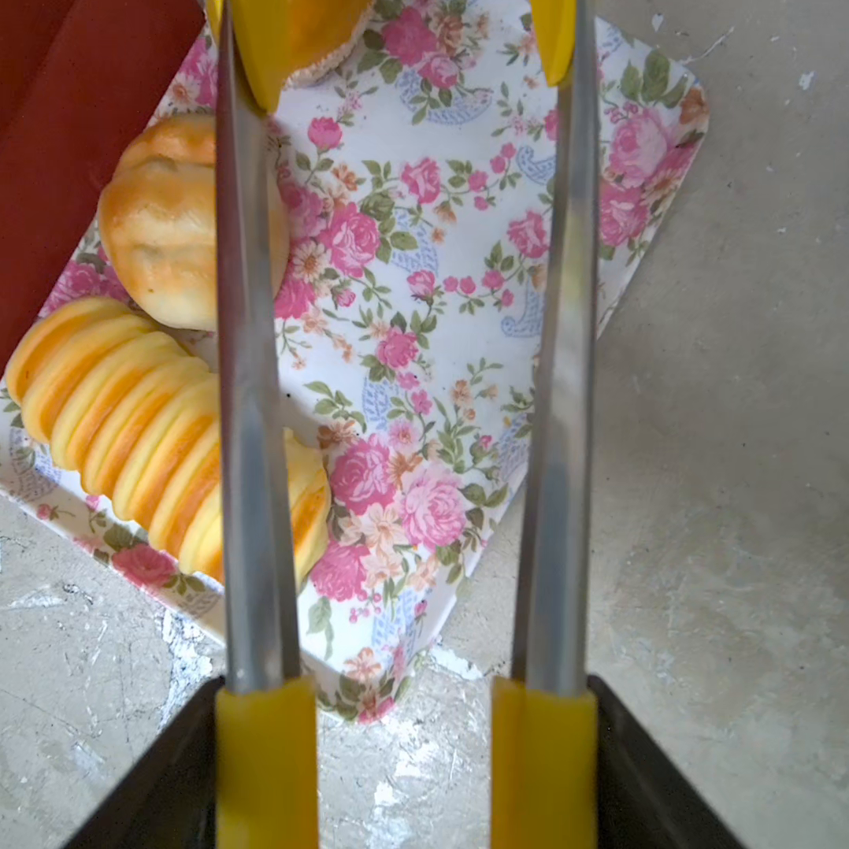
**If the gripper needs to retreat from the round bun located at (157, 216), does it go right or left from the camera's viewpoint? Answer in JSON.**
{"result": "right"}

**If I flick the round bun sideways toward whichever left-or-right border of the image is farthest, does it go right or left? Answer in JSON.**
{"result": "right"}

